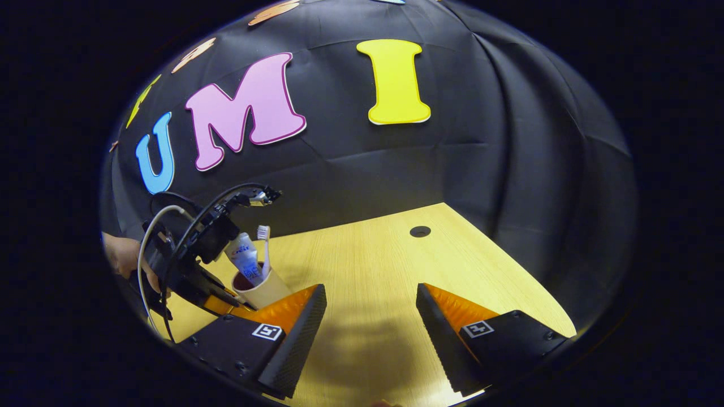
The segment joining the toothpaste at column 246, row 260 and the yellow wooden table at column 367, row 249 has a length of 26.8 centimetres.
Between the toothpaste at column 246, row 260 and the yellow wooden table at column 367, row 249, the more distant from the lens is the yellow wooden table.
The distance separating point column 430, row 217 and point column 288, row 113 is roughly 49.1 centimetres.
The distance between the lens and point column 303, row 238 is 51.9 centimetres.
From where the picture was taken, point column 343, row 89 is about 35.2 centimetres away.
